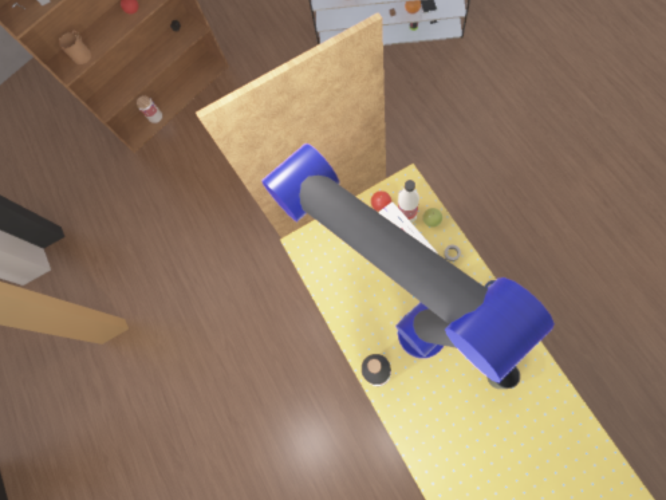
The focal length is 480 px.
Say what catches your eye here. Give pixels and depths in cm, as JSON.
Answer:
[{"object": "bottle", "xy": [375, 369], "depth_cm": 109.6}]

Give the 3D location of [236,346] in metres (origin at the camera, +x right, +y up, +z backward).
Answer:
(-0.417, -0.417, -2.069)

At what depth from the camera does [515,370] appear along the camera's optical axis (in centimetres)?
128.2

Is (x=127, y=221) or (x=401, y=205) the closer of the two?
(x=401, y=205)

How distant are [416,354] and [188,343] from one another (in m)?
1.152

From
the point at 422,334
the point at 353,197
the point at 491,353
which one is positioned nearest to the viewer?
the point at 491,353

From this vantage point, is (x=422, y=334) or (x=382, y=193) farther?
(x=382, y=193)

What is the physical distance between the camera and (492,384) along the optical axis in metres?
1.305

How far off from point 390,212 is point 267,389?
112.4cm

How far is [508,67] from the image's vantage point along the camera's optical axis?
91.37 inches

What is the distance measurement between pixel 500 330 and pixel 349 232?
0.304 metres

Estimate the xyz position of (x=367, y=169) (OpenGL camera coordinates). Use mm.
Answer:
(140, 322, -1903)

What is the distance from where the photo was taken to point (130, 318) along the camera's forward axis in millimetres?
2165

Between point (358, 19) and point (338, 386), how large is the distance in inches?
68.44

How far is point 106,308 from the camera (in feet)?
7.191

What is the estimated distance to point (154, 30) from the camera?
2236 mm

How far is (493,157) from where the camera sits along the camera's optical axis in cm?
219.0

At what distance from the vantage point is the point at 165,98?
98.23 inches
